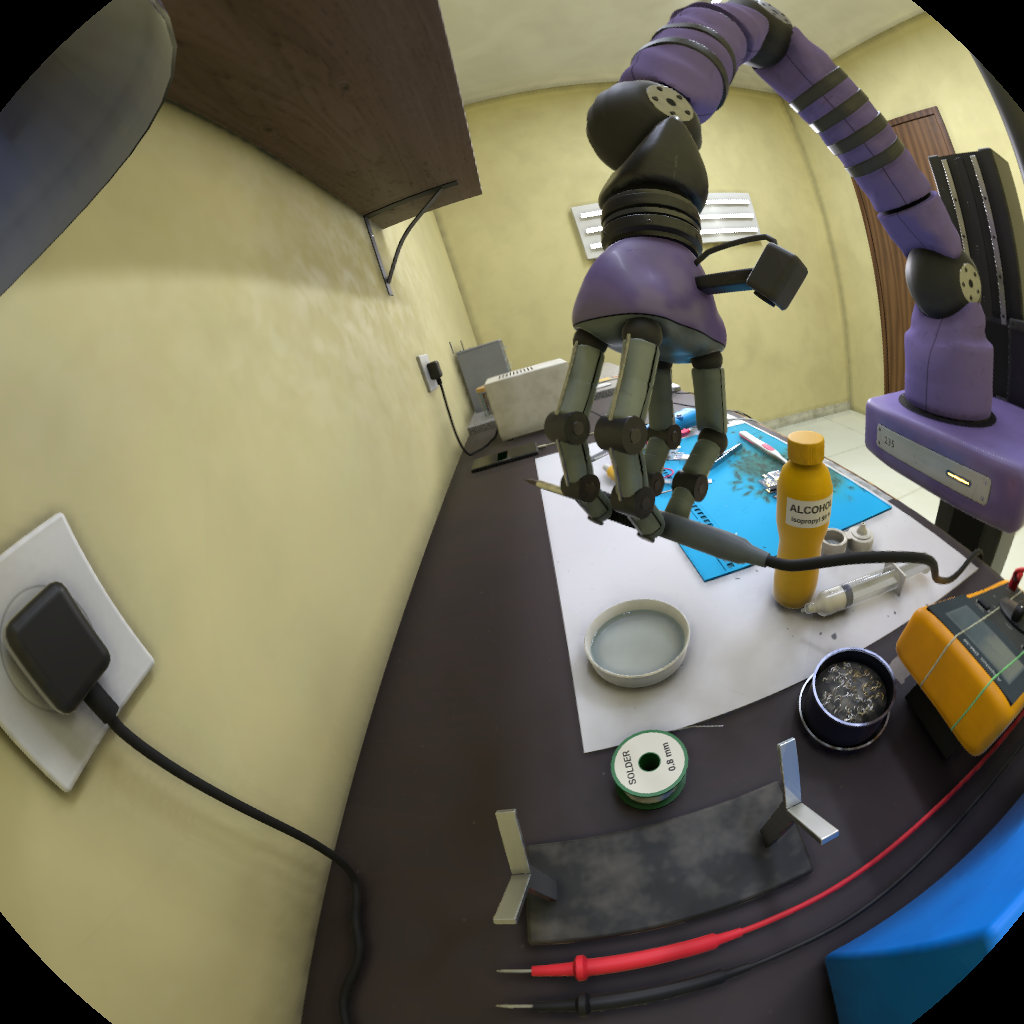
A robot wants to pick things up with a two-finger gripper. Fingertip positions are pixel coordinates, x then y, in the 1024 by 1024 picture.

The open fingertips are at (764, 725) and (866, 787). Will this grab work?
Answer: No

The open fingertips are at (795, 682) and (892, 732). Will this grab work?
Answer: Yes

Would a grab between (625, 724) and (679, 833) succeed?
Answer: Yes

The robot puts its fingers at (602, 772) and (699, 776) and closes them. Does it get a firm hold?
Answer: Yes

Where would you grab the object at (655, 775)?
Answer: [[596, 781], [703, 766]]

